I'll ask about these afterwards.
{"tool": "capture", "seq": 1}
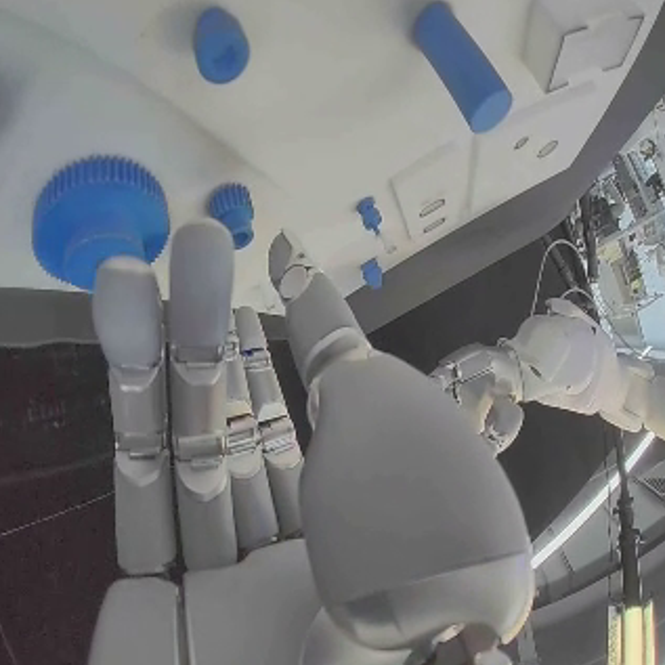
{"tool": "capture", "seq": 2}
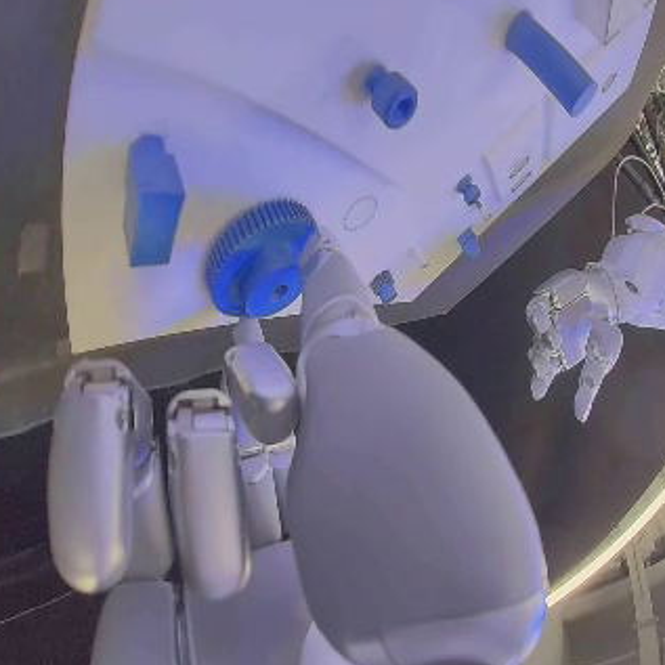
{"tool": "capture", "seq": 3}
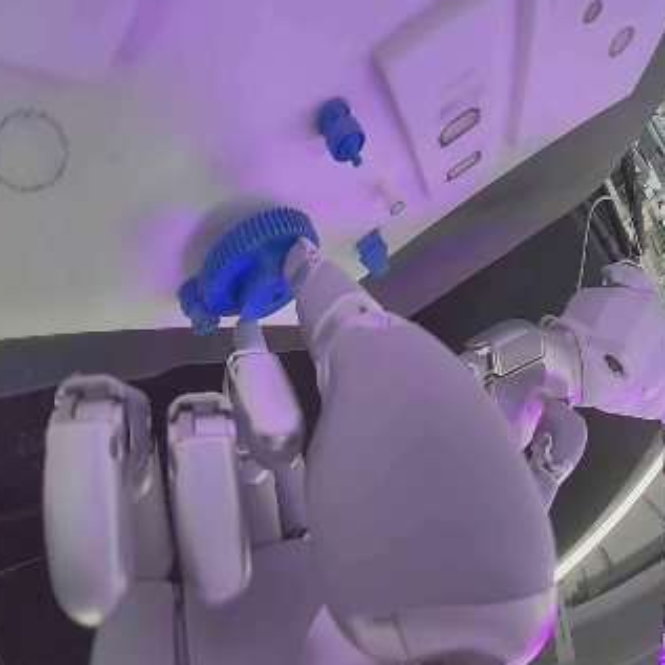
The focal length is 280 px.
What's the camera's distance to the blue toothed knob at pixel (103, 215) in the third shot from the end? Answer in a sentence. Its depth is about 8.3 cm.
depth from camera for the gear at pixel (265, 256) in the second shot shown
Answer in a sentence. The camera is 11.9 cm from the gear at pixel (265, 256) in the second shot shown.
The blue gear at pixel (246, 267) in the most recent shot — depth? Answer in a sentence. The camera is 12.5 cm from the blue gear at pixel (246, 267) in the most recent shot.
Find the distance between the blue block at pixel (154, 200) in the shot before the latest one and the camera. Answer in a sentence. I'd say 5.6 cm.
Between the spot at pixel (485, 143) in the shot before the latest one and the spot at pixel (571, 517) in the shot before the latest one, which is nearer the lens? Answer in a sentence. It looks like the spot at pixel (485, 143) in the shot before the latest one is nearer.
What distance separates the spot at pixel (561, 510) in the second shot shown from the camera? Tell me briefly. Maybe 79.9 cm.
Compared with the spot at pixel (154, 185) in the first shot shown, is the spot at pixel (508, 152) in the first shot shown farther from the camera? yes
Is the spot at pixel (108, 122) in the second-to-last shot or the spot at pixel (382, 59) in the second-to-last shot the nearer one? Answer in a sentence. That's the spot at pixel (108, 122) in the second-to-last shot.
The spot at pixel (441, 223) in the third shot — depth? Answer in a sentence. The spot at pixel (441, 223) in the third shot sits about 24.8 cm away.
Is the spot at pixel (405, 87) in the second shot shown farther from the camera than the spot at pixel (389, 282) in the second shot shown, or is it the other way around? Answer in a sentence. The spot at pixel (389, 282) in the second shot shown is further away.
